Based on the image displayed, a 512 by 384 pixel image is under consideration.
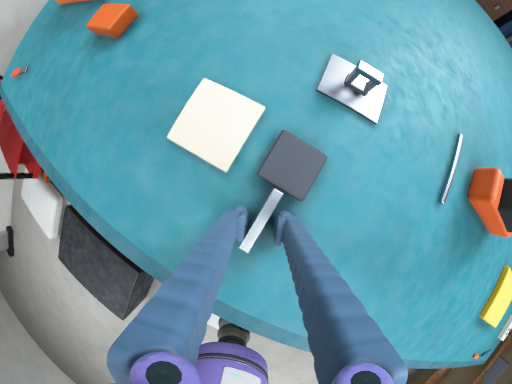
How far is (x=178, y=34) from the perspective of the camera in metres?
0.294

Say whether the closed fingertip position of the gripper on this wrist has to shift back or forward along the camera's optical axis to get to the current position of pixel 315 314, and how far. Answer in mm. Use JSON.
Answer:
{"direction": "back", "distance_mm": 213}

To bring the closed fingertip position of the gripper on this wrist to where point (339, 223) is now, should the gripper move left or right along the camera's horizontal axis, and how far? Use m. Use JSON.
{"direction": "right", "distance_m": 0.129}

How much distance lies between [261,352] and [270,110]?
1.744 meters

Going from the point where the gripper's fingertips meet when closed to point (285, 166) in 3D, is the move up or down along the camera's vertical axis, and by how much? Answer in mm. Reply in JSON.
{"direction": "up", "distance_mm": 86}

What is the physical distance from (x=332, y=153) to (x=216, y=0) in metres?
0.401

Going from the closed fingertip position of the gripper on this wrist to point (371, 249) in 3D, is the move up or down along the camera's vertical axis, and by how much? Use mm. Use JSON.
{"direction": "down", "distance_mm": 53}

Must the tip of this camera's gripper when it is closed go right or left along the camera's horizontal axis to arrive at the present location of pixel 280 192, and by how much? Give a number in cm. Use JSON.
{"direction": "right", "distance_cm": 2.7}

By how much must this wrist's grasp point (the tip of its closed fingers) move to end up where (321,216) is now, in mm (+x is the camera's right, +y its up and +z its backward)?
(97, 10, -9)

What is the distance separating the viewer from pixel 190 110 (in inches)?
11.73

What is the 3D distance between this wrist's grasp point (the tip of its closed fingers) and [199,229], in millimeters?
100

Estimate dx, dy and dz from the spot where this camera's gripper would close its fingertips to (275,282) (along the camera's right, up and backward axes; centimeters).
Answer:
(2.6, -10.3, -1.8)

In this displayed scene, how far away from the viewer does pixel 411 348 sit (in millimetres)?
323

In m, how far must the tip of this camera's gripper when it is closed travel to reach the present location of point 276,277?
0.099

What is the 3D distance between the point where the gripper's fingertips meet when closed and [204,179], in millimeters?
112

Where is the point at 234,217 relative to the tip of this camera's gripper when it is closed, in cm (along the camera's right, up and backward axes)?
(-3.4, 1.7, 4.4)

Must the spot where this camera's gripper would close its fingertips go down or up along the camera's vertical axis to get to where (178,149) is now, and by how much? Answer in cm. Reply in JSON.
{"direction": "up", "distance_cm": 11.8}

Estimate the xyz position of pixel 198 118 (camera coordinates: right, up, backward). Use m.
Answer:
(-0.091, 0.117, -0.298)

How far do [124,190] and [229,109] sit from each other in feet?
0.773

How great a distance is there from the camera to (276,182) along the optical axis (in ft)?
0.949
